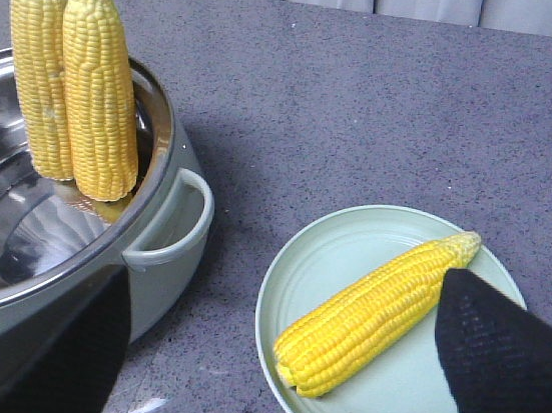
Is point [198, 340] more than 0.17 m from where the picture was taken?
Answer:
yes
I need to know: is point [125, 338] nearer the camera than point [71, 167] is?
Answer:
yes
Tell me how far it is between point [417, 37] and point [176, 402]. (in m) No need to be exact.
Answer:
0.47 m
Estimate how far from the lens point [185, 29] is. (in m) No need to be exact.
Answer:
0.63 m
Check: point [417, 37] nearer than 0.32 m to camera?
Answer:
no
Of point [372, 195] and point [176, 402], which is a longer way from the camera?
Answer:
point [372, 195]
